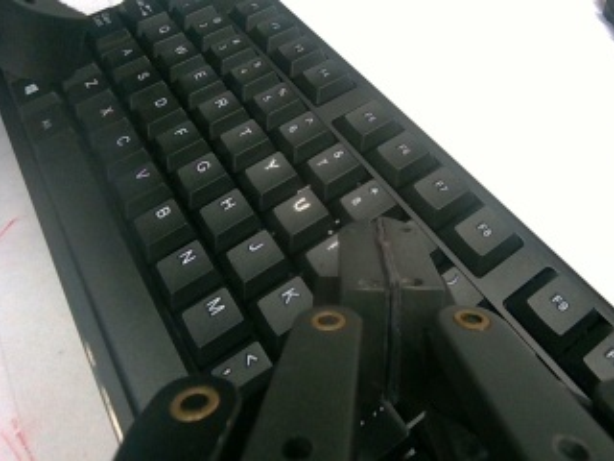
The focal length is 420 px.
shallower of pixel column 77, row 135 and pixel column 536, row 248: pixel column 536, row 248
pixel column 405, row 179 depth: 0.134 meters
pixel column 177, row 25 distance from viewpoint: 0.192 meters
nearer the camera, pixel column 71, row 143 or pixel column 204, row 317: pixel column 204, row 317
range to pixel column 263, row 164: 0.141 meters
true distance pixel column 263, row 164 to pixel column 536, row 248: 0.089 meters
